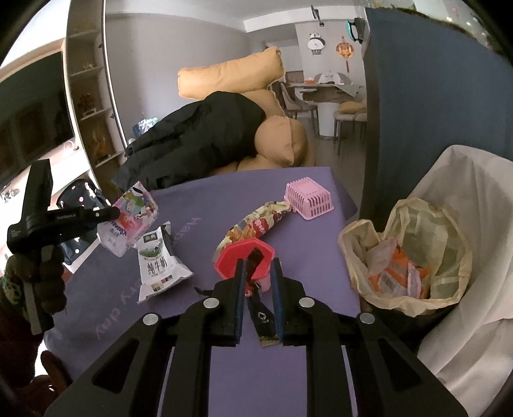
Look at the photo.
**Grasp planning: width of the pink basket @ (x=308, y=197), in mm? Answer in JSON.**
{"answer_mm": 69}

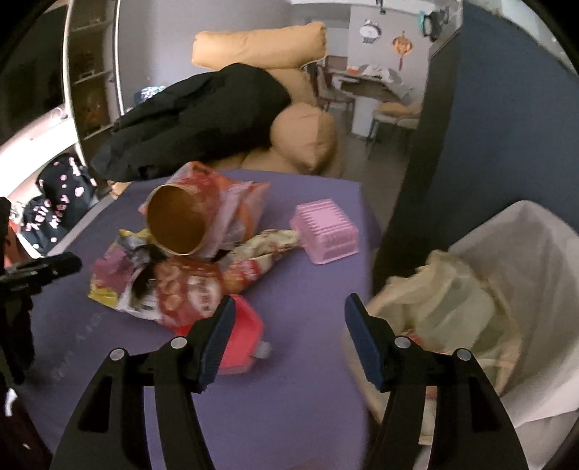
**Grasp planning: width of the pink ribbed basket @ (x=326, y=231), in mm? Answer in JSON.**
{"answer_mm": 63}

